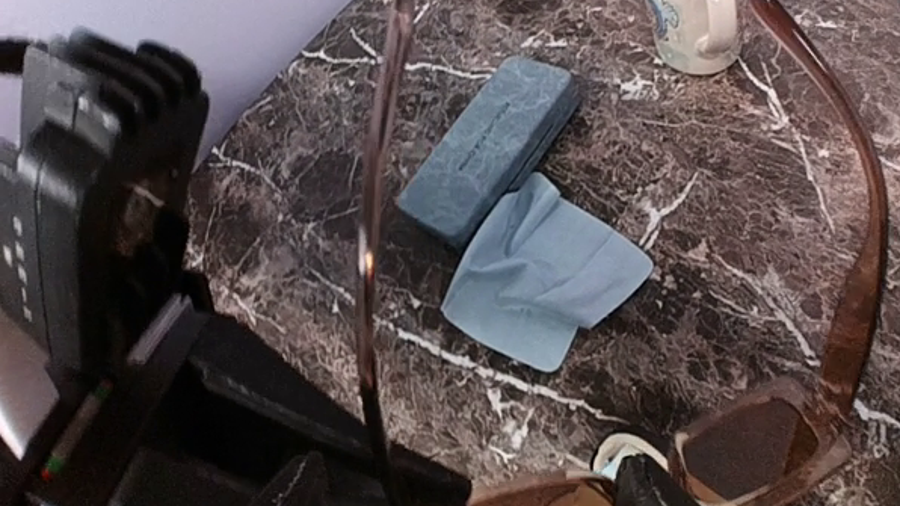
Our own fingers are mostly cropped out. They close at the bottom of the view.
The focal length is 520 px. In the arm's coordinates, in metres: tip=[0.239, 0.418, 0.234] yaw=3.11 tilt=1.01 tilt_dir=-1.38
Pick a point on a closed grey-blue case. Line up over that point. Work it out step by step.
Closed grey-blue case: pixel (491, 145)
Going straight down, the gripper lands at: (596, 487)
Offset right in the image ≈ -0.049 m
Offset up in the image ≈ 0.235 m
Image right, in the arm's axes = (cos(yaw), sin(yaw)) = (cos(3.11), sin(3.11)) = (-1.000, 0.032)
Image up, in the arm's axes = (-sin(yaw), cos(yaw)) = (-0.032, -1.000)
Move = offset right × image right + offset up × image up = -0.049 × (-1.000, 0.032) + 0.235 × (-0.032, -1.000) = (0.041, -0.237) m
New position = tip + move = (0.239, 0.418) + (0.041, -0.237) = (0.280, 0.181) m
Length of the move = √(0.041² + (-0.237)²) = 0.241 m
Lined up already (within 0.02 m)? 0.241 ≥ 0.02, so no
